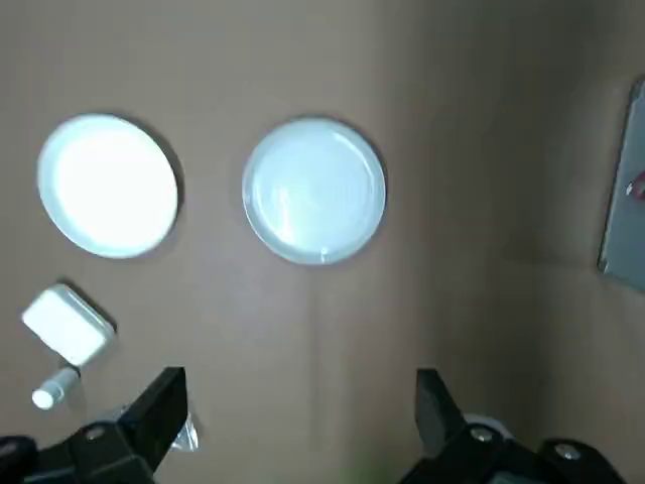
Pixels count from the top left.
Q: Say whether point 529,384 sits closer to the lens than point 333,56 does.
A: no
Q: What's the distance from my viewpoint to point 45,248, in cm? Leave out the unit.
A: 55.1
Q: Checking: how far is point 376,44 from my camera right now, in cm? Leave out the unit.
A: 47.4
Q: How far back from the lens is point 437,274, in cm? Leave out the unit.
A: 54.5
